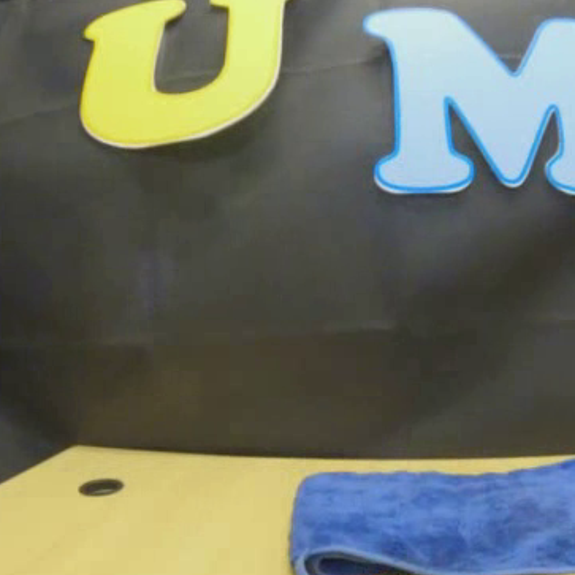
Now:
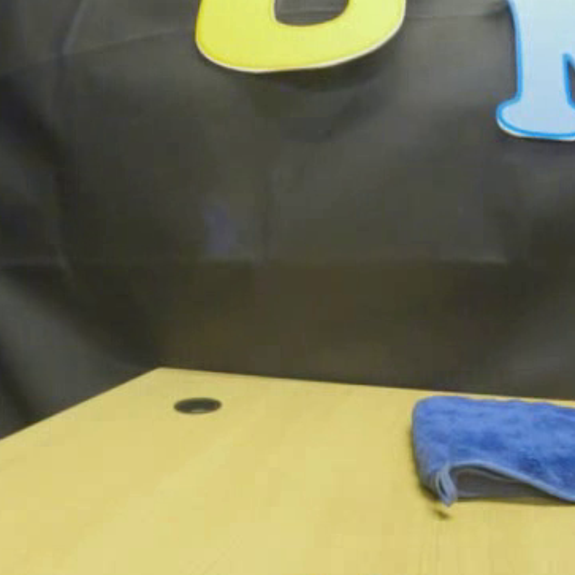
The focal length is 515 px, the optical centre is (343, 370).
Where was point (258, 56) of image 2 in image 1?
[138, 130]
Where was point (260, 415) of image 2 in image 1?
[161, 494]
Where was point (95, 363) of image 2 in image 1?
[18, 441]
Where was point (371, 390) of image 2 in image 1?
[271, 463]
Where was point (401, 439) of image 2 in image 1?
[284, 518]
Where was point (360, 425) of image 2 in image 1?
[251, 502]
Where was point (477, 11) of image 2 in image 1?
[358, 59]
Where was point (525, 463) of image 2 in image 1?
[388, 546]
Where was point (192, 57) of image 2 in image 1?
[78, 134]
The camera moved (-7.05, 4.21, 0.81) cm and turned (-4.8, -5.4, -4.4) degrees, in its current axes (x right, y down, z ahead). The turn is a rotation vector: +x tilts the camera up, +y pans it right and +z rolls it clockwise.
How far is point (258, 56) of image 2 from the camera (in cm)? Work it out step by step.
In image 1: (138, 130)
Lens distortion: too large to triangulate
Depth by eye: about 52.7 cm
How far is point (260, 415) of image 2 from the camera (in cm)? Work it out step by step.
In image 1: (161, 494)
Lens distortion: too large to triangulate
Depth by eye: about 53.4 cm
